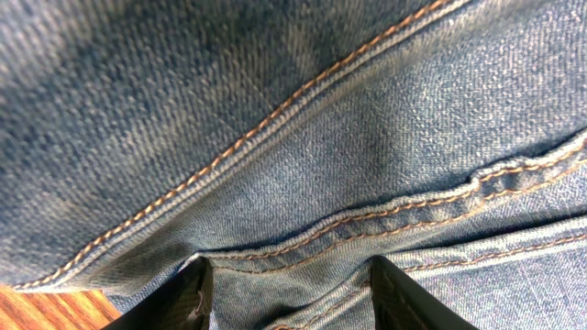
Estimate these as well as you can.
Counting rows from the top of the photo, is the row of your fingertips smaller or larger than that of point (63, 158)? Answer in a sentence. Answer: The row number is larger for the fingertips.
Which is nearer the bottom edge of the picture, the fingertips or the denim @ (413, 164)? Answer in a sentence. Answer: The fingertips are closer to the bottom edge than the denim @ (413, 164).
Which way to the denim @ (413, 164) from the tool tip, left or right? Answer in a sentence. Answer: In the photo, the denim @ (413, 164) is found to the right of the gripper.
